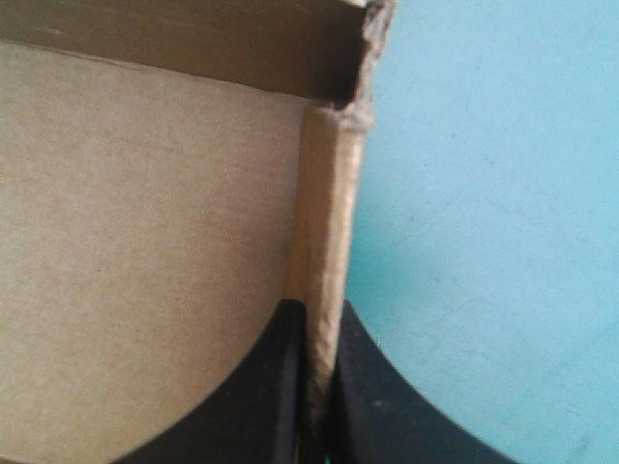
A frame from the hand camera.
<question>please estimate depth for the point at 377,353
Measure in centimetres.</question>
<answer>9.3 cm</answer>
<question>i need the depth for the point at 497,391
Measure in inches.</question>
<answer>8.0 in</answer>
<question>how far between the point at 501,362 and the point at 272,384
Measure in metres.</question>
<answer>0.155 m</answer>
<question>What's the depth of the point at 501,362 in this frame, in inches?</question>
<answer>8.0 in</answer>
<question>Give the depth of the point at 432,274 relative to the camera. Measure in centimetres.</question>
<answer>20.2 cm</answer>
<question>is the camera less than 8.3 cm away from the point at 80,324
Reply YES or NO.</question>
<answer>NO</answer>
